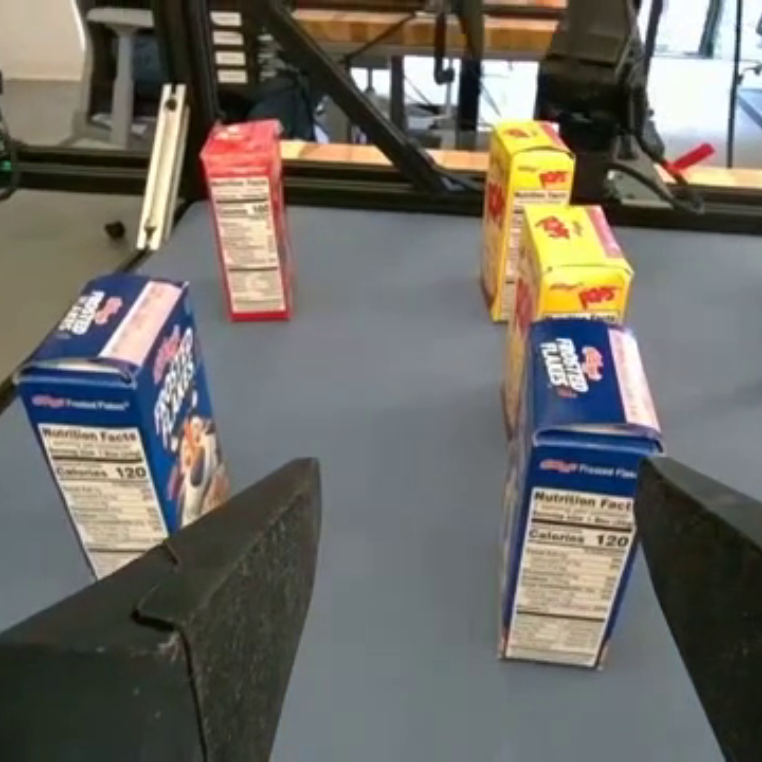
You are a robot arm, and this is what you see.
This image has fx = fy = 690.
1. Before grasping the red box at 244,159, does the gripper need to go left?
Yes.
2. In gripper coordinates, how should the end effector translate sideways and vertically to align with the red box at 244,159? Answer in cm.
Left 12.5 cm, then up 3.3 cm.
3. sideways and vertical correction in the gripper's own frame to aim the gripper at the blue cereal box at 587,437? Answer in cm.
Right 3.8 cm, then down 3.6 cm.
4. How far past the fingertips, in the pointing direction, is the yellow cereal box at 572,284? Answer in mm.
210 mm.
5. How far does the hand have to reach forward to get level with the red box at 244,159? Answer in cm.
34.7 cm.
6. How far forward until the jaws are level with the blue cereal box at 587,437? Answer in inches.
3.7 in.
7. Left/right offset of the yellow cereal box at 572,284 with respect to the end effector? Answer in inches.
Right 2.1 in.
